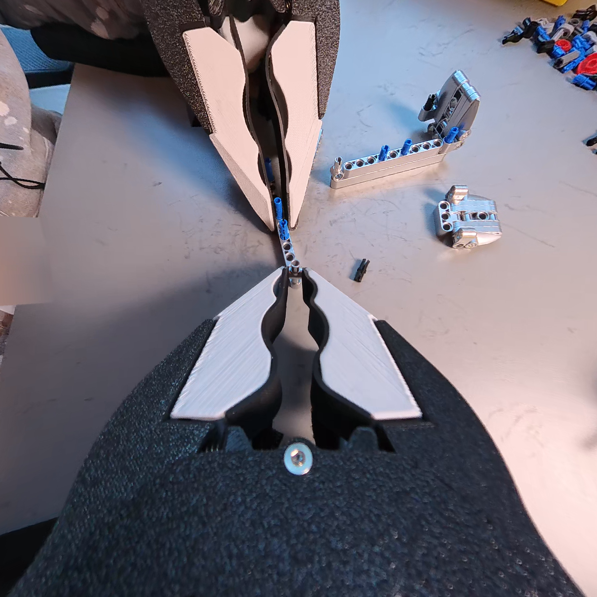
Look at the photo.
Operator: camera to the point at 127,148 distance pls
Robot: Somewhere near 8.0 inches.
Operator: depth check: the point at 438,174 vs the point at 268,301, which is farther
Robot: That would be the point at 438,174.
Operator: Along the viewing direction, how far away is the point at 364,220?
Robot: That's 7.0 inches.
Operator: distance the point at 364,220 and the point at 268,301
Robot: It's about 4.3 inches.
